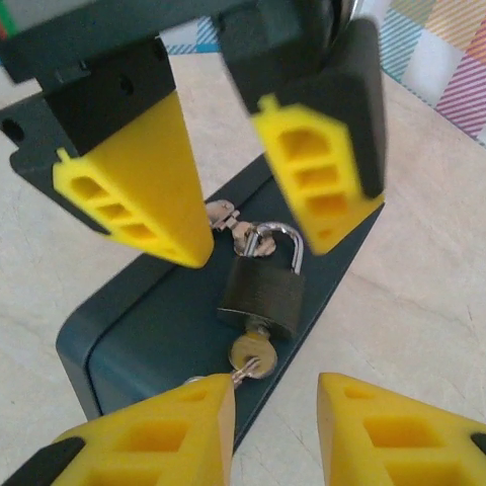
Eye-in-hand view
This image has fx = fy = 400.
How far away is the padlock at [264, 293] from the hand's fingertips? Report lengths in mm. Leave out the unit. 61
